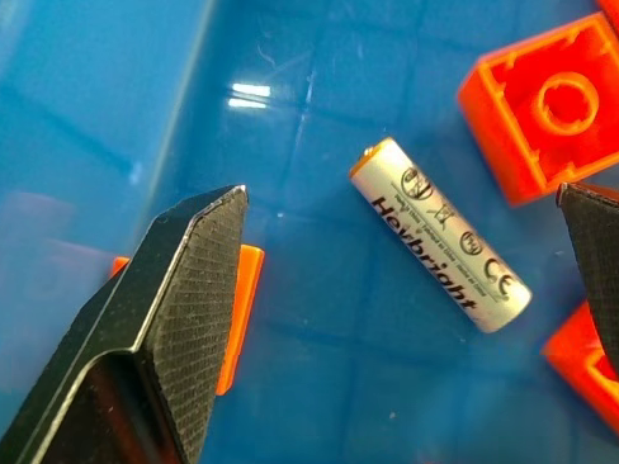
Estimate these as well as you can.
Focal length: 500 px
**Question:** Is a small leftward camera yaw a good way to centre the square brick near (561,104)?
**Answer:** no

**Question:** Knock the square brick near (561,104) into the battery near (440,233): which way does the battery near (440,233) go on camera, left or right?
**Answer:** left

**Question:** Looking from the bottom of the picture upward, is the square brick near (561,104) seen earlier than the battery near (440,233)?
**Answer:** no

